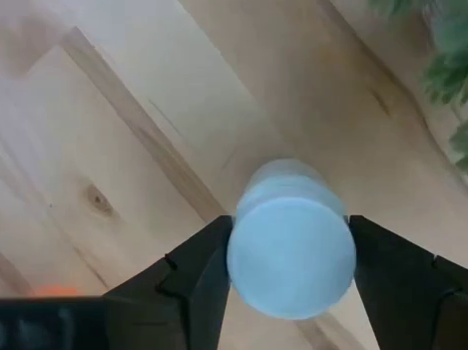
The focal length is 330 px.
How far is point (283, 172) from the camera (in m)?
0.125
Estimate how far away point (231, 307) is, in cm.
17.8
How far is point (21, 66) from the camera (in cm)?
16.0
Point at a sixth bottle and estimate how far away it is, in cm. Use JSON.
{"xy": [291, 248], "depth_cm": 9.4}
